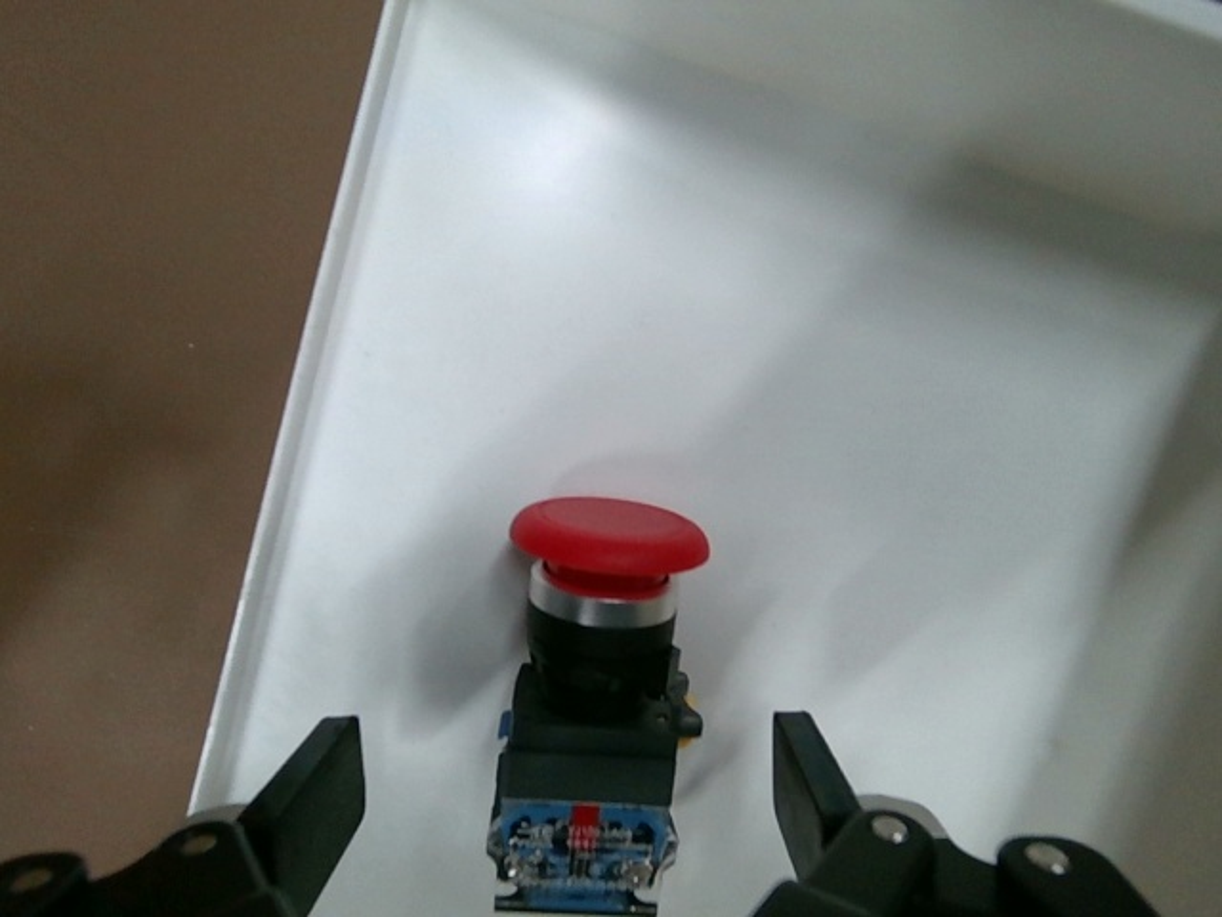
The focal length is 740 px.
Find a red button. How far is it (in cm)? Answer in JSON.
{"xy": [617, 549], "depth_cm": 18.3}
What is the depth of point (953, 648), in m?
0.236
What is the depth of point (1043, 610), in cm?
23.5
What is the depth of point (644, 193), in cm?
21.7
